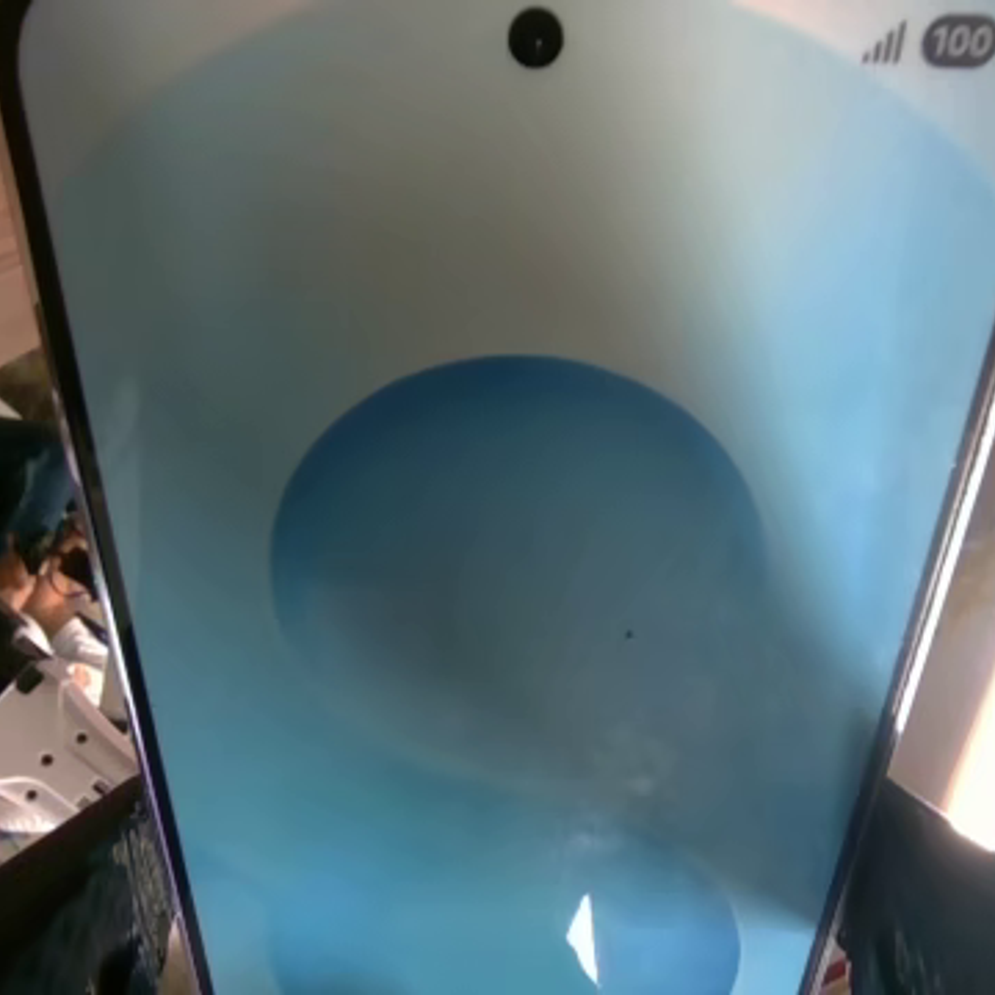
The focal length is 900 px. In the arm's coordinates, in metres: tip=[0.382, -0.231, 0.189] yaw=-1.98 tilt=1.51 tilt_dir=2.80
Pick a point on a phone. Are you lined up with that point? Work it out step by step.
Phone: pixel (534, 286)
Spot straight below the gripper: (498, 816)
Offset right in the image ≈ 0.043 m
Offset up in the image ≈ 0.010 m
Image right, in the arm's axes = (cos(yaw), sin(yaw)) = (cos(-1.98), sin(-1.98)) = (-0.398, -0.917)
Image up, in the arm's axes = (-sin(yaw), cos(yaw)) = (0.917, -0.398)
Move = offset right · image right + offset up · image up = 0.043 · (-0.398, -0.917) + 0.010 · (0.917, -0.398) = (-0.008, -0.043) m
Goal = tip + move = (0.382, -0.231) + (-0.008, -0.043) = (0.374, -0.274) m
Length of the move = √((-0.008)² + (-0.043)²) = 0.044 m
Lined up (within 0.02 m)? 0.044 ≥ 0.02, so no
